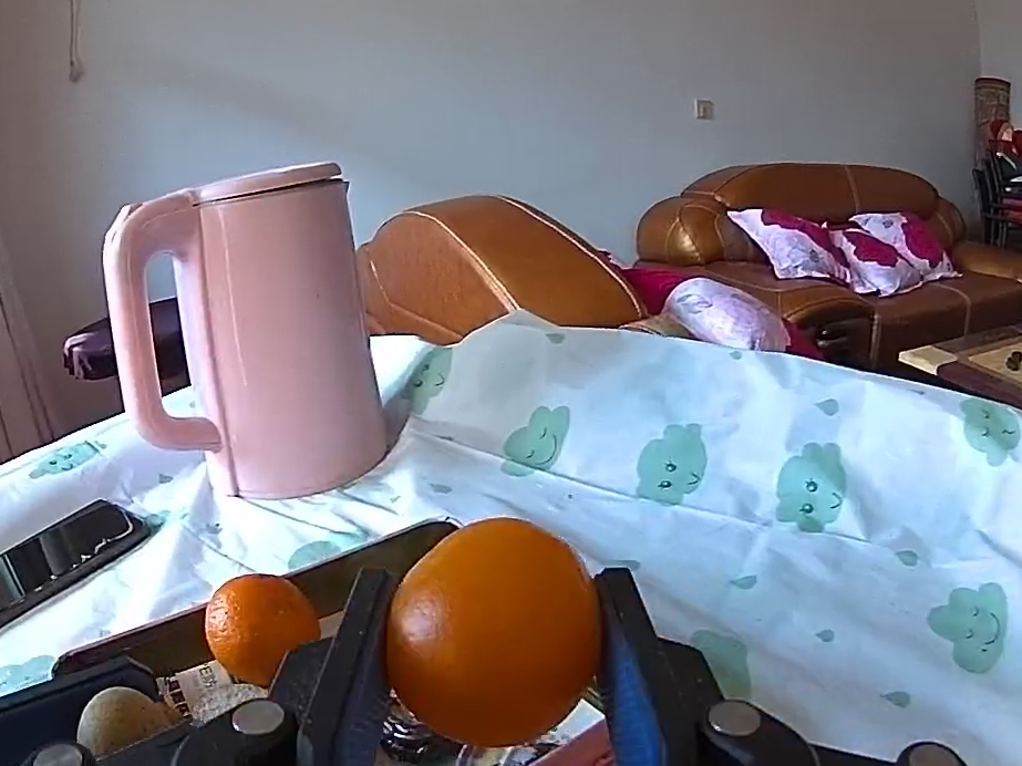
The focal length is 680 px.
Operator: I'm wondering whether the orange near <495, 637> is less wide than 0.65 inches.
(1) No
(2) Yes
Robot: 1
